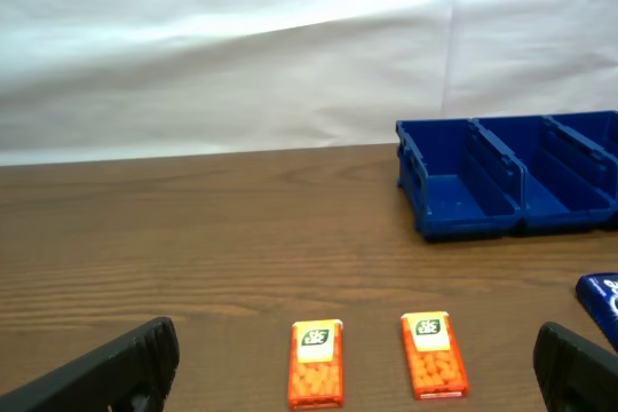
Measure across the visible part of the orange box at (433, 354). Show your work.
Real span: about 3.7 cm
Edges: (407, 360), (458, 350)
Span in the image = sqrt((458 - 407)^2 + (360 - 350)^2) = 52 px
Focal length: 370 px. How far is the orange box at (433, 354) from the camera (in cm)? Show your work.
Distance = focal length * real span / span in the image = 370 * 3.7 / 52 = 26.3 cm
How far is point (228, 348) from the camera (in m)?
0.290
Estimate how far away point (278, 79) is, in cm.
55.3
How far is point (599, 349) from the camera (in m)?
0.077
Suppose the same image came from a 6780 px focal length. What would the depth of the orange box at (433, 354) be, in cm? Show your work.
Distance = focal length * real span / span in the image = 6780 * 3.7 / 52 = 482.4 cm
